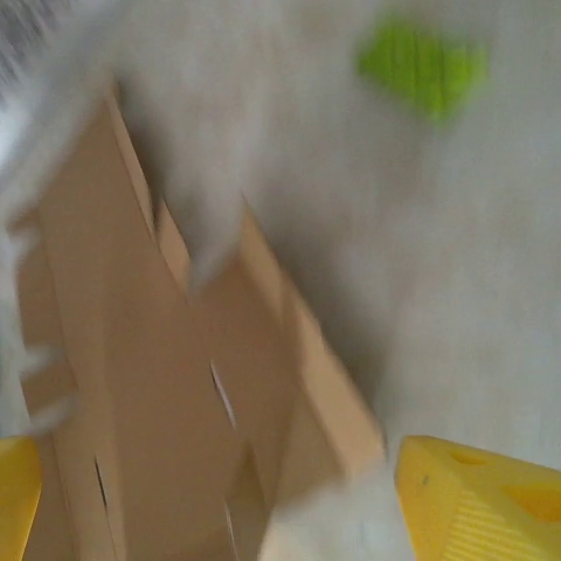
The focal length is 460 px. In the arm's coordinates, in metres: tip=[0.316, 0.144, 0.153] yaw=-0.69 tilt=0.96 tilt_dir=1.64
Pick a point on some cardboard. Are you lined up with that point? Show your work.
Cardboard: pixel (158, 386)
Going straight down, the gripper lands at: (455, 411)
Offset right in the image: about -0.198 m
Offset up in the image: about 0.009 m
Image right, in the arm's axes = (cos(yaw), sin(yaw)) = (cos(-0.69), sin(-0.69)) = (0.771, -0.637)
Image up, in the arm's axes = (-sin(yaw), cos(yaw)) = (0.637, 0.771)
Move = offset right * image right + offset up * image up = -0.198 * (0.771, -0.637) + 0.009 * (0.637, 0.771) = (-0.147, 0.133) m
Goal = tip + move = (0.316, 0.144) + (-0.147, 0.133) = (0.169, 0.277) m
Length of the move = sqrt((-0.147)^2 + 0.133^2) = 0.198 m
Lined up (within 0.02 m)? 0.198 >= 0.02, so no
